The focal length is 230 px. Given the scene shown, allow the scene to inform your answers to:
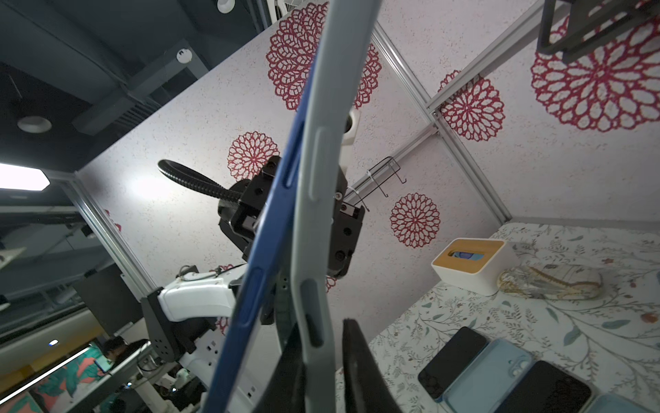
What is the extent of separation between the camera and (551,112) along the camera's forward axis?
483 millimetres

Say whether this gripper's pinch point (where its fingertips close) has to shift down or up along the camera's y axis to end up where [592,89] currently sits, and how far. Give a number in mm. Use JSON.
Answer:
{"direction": "up", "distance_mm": 235}

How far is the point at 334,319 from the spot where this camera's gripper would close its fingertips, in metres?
0.718

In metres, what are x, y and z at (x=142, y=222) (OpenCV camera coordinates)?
(-0.576, 0.062, 0.715)

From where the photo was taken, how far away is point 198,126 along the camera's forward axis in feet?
2.407

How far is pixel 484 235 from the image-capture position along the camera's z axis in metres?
0.781

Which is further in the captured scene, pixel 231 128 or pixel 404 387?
pixel 231 128

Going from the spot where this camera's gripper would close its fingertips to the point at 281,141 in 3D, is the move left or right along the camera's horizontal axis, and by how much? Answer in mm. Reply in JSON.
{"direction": "left", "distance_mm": 150}

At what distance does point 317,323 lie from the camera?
6.5cm

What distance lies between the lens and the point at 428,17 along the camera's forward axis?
0.588 m

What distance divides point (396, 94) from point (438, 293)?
1.968ft

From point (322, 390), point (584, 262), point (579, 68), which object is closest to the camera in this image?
point (322, 390)

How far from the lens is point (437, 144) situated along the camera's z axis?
78.4 centimetres

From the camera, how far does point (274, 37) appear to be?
2.486 ft

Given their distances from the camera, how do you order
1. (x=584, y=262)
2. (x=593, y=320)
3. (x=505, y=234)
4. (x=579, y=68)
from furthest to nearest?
1. (x=505, y=234)
2. (x=584, y=262)
3. (x=579, y=68)
4. (x=593, y=320)

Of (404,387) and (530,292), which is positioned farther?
(404,387)

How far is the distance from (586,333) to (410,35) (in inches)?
28.70

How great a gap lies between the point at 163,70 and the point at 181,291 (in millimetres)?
2725

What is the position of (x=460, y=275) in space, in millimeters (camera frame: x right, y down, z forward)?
(331, 175, 576)

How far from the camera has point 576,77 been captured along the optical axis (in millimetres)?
416

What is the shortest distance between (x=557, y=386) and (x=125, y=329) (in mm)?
1082

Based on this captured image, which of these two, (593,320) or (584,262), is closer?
(593,320)

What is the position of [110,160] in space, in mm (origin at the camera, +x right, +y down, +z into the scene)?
(-676, -118, 715)

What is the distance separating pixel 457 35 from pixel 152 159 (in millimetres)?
912

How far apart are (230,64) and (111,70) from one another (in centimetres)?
228.7

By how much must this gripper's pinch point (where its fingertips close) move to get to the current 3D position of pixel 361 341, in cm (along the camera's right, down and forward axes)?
(1.2, -0.9, -2.1)

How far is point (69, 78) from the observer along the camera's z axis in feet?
6.393
